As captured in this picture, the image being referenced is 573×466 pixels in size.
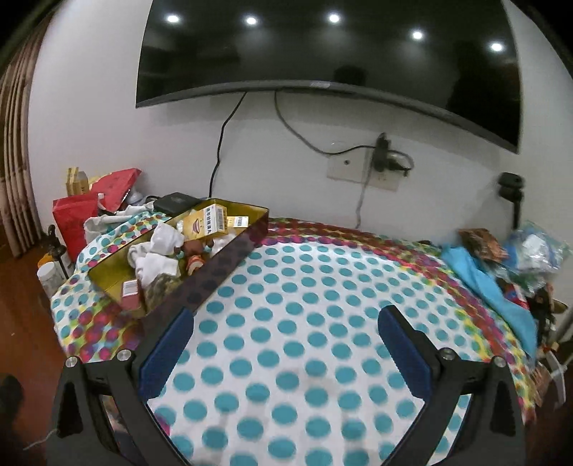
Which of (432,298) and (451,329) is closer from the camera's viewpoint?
(451,329)

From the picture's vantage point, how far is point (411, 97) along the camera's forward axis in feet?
0.937

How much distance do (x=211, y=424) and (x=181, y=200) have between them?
1.780ft

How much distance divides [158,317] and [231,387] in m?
0.107

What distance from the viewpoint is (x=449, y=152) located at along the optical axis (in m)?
0.384

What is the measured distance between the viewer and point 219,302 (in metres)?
0.292

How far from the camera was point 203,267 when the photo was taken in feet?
0.888

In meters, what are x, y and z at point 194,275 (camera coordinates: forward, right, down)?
(0.254, -0.113, 0.039)

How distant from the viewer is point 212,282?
0.299 m

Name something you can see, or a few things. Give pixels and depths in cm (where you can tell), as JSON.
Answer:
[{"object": "wall TV", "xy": [322, 47]}, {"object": "socket", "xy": [361, 167], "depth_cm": 46.0}, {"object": "yellow carton", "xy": [208, 222], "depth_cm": 35.5}, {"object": "dotted cloth", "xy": [304, 287], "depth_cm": 33.6}]

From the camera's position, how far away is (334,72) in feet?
0.992

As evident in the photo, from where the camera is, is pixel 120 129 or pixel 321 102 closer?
pixel 321 102

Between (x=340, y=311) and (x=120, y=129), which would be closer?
(x=340, y=311)

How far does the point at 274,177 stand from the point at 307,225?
0.145 metres

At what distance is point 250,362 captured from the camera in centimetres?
21.6

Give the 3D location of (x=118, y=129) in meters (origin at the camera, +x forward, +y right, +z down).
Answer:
(0.549, -0.611, -0.417)

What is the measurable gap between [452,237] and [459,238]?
2.4 centimetres

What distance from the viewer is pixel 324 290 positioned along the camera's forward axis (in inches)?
13.06
